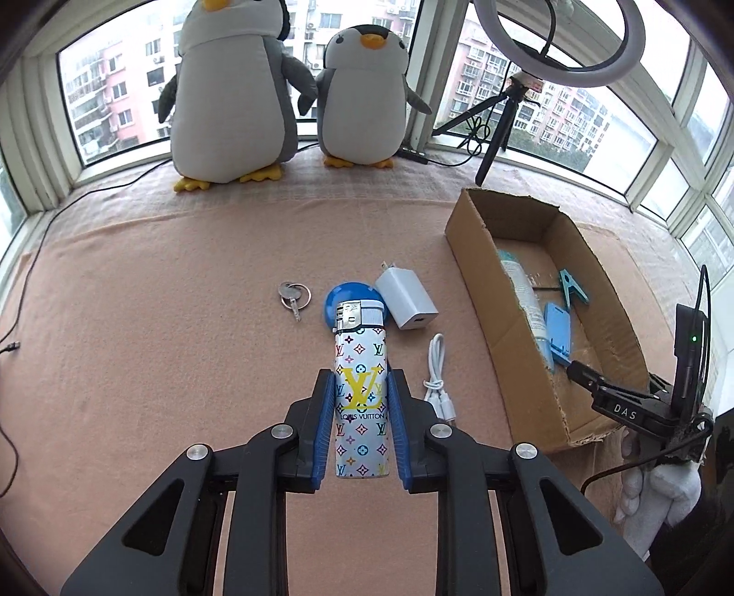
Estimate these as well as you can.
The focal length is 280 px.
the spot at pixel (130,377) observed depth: 16.7 cm.
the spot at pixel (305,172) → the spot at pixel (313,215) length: 9.9 cm.
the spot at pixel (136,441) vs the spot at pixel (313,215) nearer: The spot at pixel (136,441).
